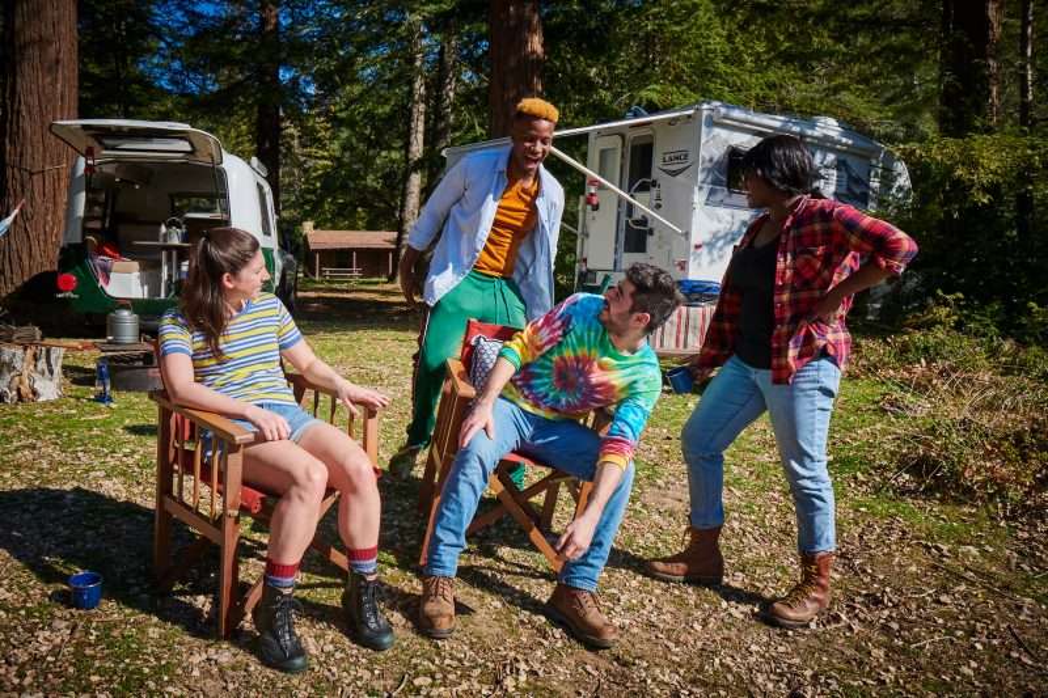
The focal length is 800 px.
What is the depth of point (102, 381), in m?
5.328
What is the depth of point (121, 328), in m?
5.906
